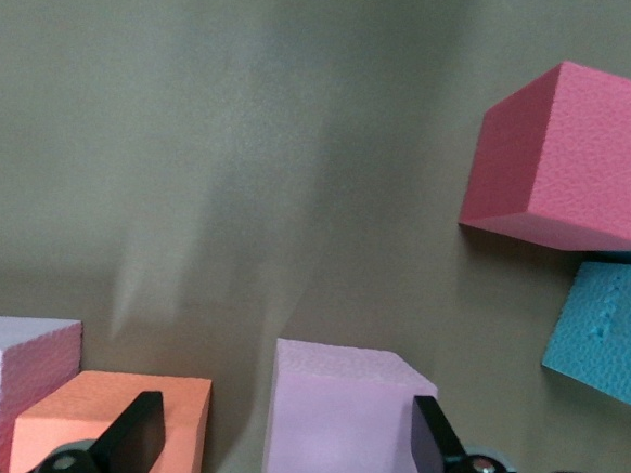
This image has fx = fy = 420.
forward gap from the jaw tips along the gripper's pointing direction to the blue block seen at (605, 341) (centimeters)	2.9
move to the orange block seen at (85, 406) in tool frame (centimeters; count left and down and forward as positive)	(7.7, -0.7, -0.6)
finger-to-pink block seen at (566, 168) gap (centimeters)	14.3
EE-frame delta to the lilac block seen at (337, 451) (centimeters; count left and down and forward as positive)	(-1.8, 0.7, -1.2)
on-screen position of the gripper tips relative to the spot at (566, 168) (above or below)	below
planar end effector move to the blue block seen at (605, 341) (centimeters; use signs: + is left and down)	(-14.3, -2.2)
